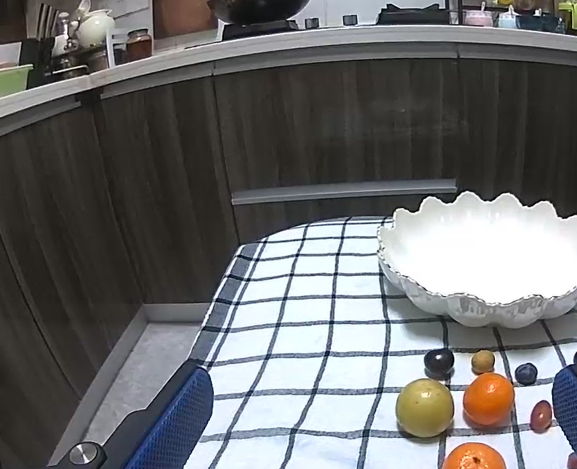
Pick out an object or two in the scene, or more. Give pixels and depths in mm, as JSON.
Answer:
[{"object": "white scalloped bowl", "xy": [492, 263], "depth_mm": 505}, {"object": "yellow-green round fruit", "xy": [425, 408], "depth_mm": 281}, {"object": "checked cloth", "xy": [287, 330], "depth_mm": 455}]

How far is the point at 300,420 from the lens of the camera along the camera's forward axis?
1.103 feet

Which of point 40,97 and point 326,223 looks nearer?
point 326,223

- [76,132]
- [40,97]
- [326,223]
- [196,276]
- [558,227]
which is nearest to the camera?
[558,227]

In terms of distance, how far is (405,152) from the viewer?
97.2 centimetres

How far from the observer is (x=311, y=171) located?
103.3 cm

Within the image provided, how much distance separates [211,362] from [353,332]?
158 mm

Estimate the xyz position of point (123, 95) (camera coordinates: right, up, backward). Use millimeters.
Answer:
(-459, 367, -1012)

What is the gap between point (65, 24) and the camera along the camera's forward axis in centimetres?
129.5

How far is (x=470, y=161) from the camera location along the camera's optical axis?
3.124ft

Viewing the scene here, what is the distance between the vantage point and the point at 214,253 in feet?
3.872

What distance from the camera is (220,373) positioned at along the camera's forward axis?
0.406m

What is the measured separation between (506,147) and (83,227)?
1120 millimetres

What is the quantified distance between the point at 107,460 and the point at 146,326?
134.4 centimetres

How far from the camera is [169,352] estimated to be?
3.891ft

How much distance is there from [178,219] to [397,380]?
0.907 m

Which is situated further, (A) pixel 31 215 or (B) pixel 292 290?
(A) pixel 31 215

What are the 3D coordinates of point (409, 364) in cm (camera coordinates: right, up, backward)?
(11.6, -12.8, -37.9)
